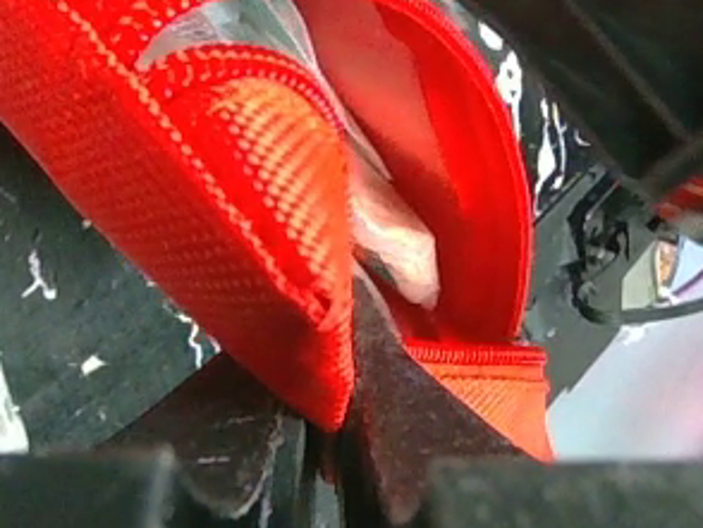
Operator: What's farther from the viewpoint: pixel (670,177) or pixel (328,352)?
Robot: The more distant is pixel (670,177).
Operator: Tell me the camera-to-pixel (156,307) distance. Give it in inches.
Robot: Maybe 11 in.
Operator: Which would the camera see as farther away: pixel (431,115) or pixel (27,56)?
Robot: Pixel (431,115) is the farther one.
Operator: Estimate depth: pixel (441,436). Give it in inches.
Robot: 3 in or so.
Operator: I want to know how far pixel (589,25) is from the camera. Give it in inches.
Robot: Pixel (589,25) sits about 8 in away.
